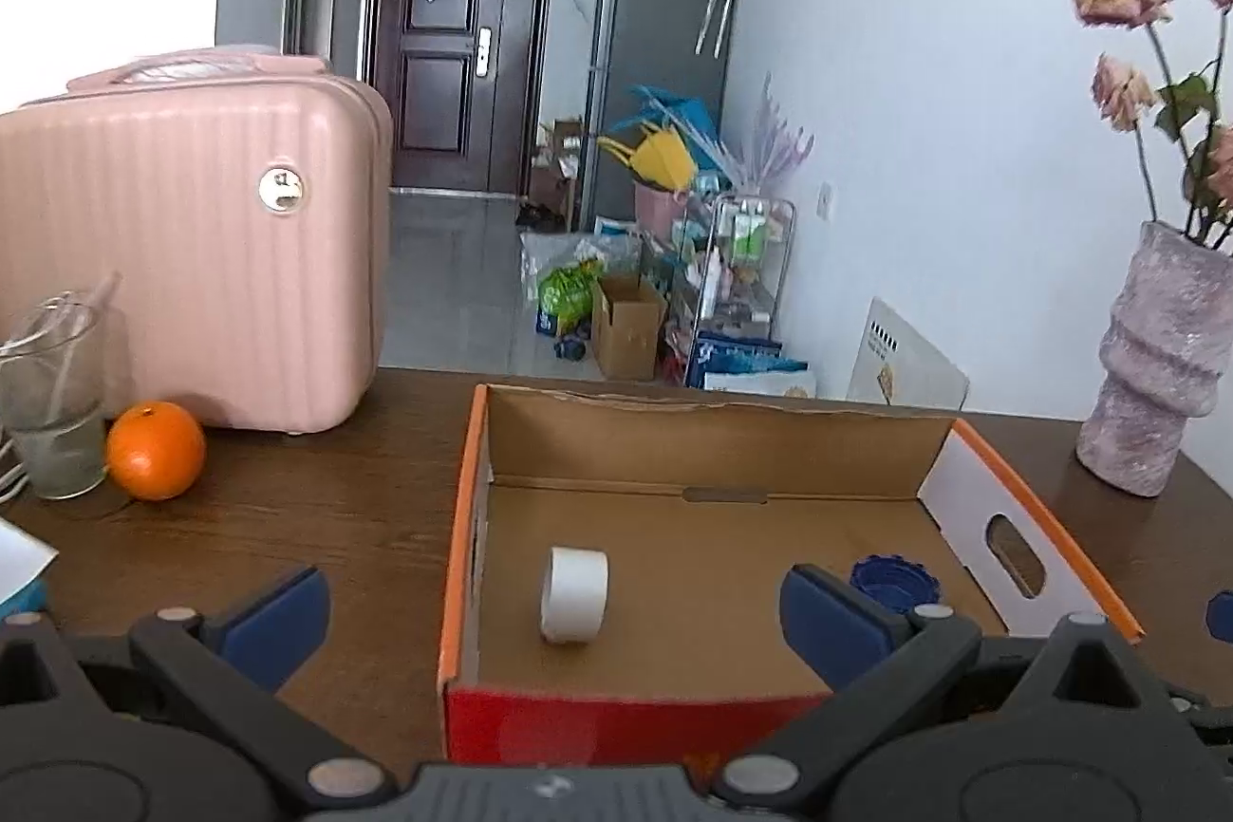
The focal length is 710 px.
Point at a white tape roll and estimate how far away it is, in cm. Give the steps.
Location: (574, 593)
Opposite edges: (541, 593), (606, 601)
Apparent size = sqrt((606 - 541)**2 + (601 - 593)**2) = 65 px
Actual size ~ 2.9 cm
Distance from the camera = focal length * actual size / apparent size = 710 * 2.9 / 65 = 31.7 cm
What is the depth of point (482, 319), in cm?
278.0
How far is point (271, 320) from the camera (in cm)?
41.4
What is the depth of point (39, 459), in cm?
36.1
